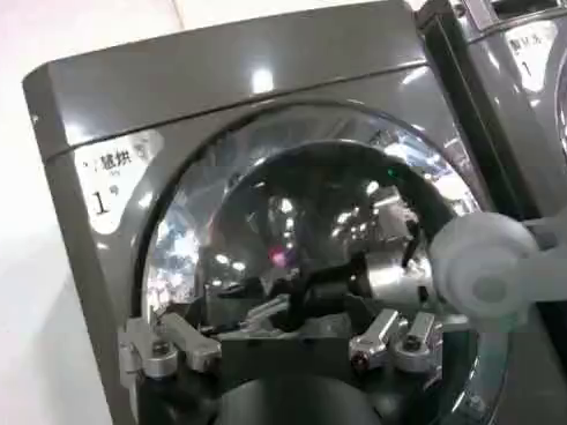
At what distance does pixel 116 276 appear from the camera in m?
0.48

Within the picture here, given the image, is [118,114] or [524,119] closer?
[118,114]

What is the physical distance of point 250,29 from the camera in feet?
1.96

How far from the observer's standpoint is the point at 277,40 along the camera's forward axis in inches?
23.87

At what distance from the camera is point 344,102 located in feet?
1.95

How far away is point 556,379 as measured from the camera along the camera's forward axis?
0.65 m

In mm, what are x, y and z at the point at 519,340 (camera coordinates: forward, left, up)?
(646, -387, -210)

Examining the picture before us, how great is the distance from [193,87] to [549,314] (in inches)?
28.15

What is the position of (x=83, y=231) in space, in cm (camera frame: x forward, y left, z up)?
(49.0, 26.6, -2.5)

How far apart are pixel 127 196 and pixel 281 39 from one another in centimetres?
34.3

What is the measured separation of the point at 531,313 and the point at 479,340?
0.16 m

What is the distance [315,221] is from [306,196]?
0.04 m

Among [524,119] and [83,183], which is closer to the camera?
[83,183]

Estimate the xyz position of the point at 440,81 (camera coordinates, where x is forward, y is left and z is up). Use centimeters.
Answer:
(68.1, -27.2, 22.8)

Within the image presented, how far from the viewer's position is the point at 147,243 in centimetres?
49.3

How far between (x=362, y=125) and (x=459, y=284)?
31.1 cm

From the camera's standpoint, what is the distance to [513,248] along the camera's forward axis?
34.7 cm

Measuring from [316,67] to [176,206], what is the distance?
1.042 ft

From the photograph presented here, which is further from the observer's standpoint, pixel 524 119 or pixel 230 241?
pixel 524 119

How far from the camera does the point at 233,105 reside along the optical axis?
56.5cm

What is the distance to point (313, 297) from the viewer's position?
39.3cm
